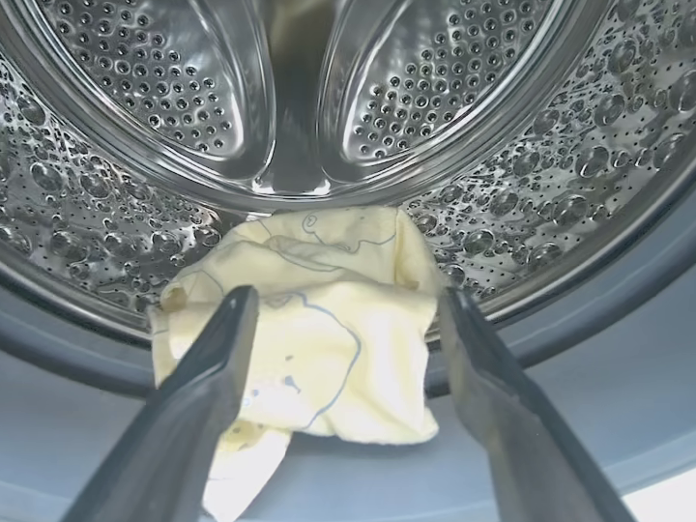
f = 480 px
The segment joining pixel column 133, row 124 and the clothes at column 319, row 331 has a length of 33.9 cm.
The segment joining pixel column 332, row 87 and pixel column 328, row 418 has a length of 31.8 cm.
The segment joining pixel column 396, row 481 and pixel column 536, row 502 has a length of 13.0 cm.
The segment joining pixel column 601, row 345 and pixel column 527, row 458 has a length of 13.7 cm.
